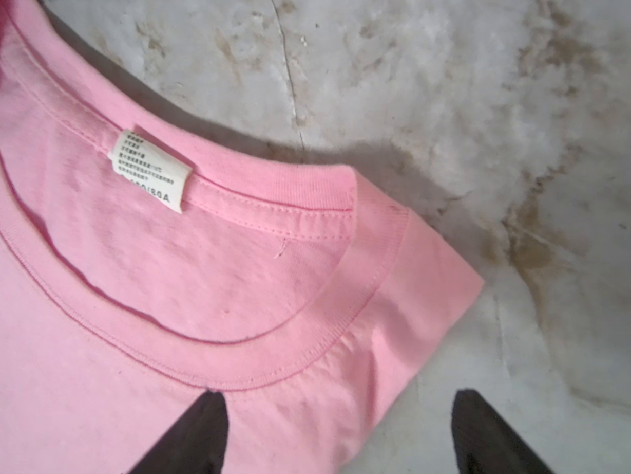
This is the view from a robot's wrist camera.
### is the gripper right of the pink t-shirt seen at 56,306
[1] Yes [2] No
[1]

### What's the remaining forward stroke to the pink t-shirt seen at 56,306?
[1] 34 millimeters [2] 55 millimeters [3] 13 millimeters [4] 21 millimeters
[2]

